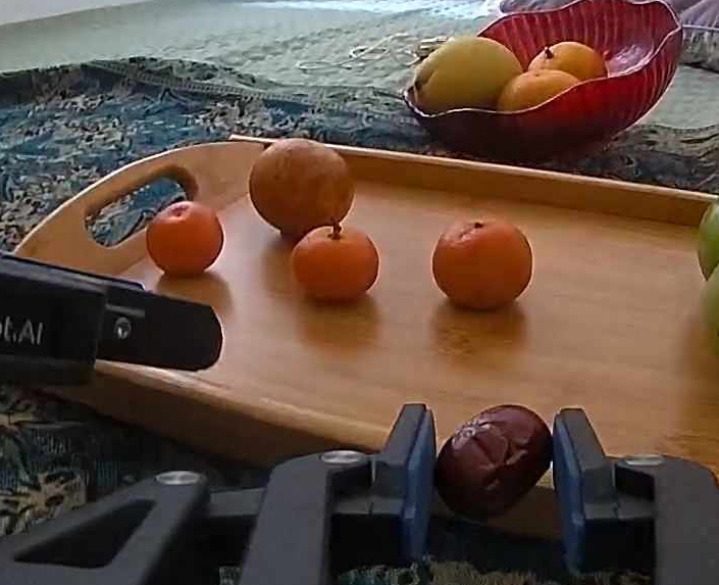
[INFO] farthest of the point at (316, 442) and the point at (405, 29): The point at (405, 29).
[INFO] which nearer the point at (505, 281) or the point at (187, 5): The point at (505, 281).
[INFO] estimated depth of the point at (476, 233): 30.1 cm.
